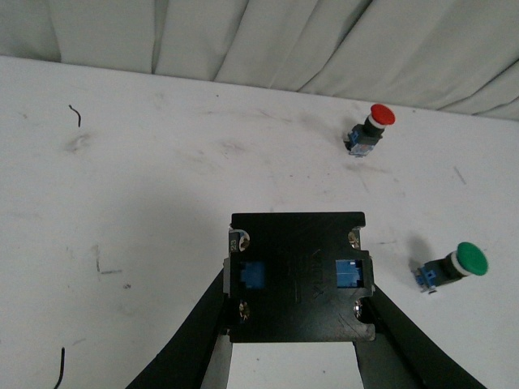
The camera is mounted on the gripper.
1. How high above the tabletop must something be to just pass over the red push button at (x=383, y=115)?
74 mm
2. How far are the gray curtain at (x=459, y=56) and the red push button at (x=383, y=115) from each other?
190 mm
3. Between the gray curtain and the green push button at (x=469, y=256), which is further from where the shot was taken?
the gray curtain
